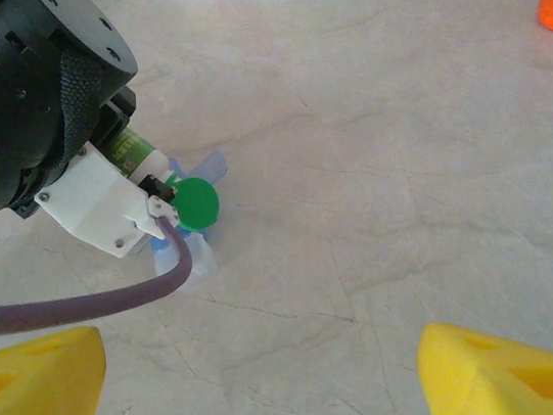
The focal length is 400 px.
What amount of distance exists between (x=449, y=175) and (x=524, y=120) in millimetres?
69

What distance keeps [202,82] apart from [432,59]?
23.0cm

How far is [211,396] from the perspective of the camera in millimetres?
251

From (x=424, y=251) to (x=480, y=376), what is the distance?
19.9 cm

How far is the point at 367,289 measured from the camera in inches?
10.24

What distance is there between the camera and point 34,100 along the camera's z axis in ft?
0.444

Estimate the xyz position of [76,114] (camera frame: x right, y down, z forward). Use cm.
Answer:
(-7.5, -3.5, 14.5)

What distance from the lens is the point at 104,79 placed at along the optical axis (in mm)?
143

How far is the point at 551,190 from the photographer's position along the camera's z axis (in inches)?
10.30

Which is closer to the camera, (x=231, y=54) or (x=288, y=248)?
(x=288, y=248)

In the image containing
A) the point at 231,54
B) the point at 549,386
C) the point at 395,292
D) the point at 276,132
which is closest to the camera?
the point at 549,386

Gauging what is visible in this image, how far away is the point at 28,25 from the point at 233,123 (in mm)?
264

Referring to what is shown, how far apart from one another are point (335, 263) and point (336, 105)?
150 mm

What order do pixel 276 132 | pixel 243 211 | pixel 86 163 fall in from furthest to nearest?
pixel 276 132
pixel 243 211
pixel 86 163

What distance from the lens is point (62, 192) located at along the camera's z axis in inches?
9.25

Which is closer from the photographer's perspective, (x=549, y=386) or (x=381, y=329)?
(x=549, y=386)

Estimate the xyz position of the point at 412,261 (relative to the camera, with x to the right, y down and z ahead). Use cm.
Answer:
(8.6, 3.4, 26.2)

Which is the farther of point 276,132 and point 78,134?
point 276,132

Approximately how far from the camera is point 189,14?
0.524 metres

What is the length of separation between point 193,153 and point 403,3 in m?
0.260

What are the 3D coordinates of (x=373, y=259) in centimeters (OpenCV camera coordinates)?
(6.3, 3.4, 26.9)

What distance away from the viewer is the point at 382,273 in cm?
26.3

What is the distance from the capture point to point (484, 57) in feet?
1.102
